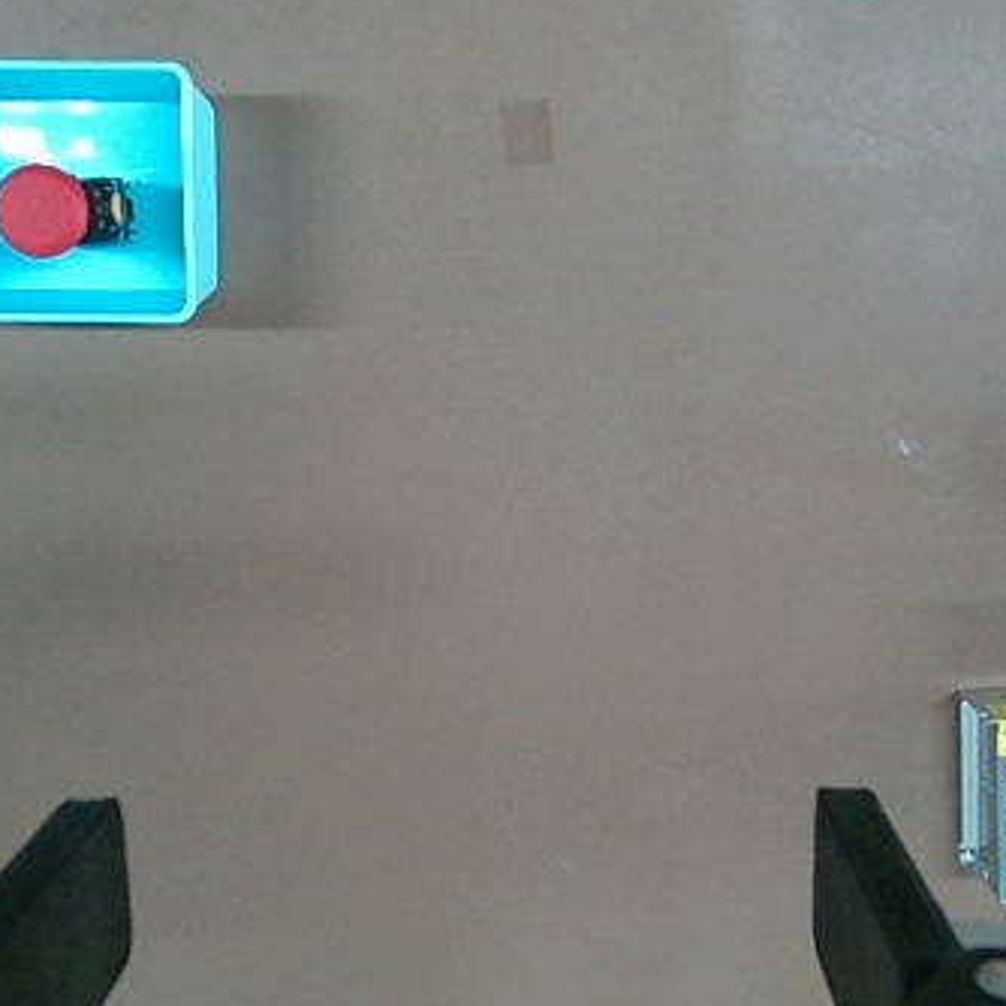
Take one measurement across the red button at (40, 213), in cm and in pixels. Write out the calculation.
Actual span ≈ 3.7 cm
Opposite edges: (40, 167), (40, 257)
Span in the image = 257 - 167 = 90 px
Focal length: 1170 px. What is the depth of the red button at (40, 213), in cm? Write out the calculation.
Distance = focal length × actual span / span in the image = 1170 × 3.7 / 90 = 48.1 cm
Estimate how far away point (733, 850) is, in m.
0.61
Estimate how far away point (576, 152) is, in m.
0.56
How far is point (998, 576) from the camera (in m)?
0.60
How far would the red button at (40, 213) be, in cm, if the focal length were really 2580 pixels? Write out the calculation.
Distance = focal length × actual span / span in the image = 2580 × 3.7 / 90 = 106.1 cm
